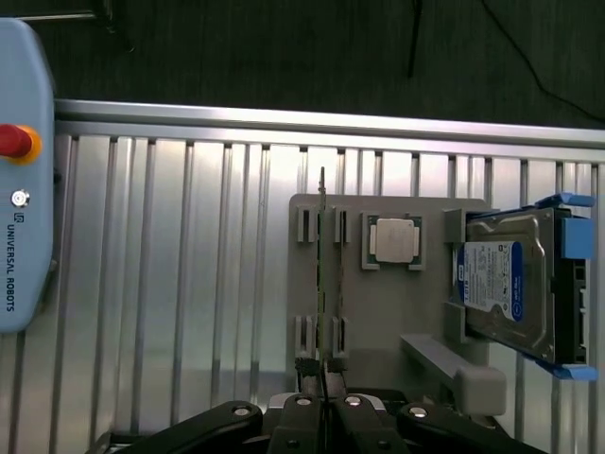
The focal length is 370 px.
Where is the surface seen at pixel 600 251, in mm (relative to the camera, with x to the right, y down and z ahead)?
(325, 21, 400)

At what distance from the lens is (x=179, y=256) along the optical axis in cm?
38.2

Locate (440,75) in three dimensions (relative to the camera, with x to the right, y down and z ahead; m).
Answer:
(0.481, -0.543, 1.285)

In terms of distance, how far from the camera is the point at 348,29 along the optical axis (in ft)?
4.190

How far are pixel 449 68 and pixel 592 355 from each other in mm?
1155

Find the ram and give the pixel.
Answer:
(322, 265)

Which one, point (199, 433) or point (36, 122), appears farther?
point (36, 122)

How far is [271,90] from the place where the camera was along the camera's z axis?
1246 mm

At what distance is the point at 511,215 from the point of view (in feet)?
0.927

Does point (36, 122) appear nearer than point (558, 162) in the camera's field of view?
Yes

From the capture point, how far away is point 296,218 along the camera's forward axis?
1.251 feet

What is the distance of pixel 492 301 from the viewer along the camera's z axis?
0.996 feet

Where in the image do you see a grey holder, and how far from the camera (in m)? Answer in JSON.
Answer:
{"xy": [378, 313], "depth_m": 0.379}

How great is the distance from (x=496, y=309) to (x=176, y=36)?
4.339 ft

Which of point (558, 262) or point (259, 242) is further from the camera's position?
point (259, 242)

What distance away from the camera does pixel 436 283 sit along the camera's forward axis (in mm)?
383

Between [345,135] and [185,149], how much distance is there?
16.9 cm

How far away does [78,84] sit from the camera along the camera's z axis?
121.4 centimetres

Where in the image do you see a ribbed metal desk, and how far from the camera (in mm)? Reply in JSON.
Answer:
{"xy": [190, 284], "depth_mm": 381}

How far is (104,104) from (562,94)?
1504 millimetres
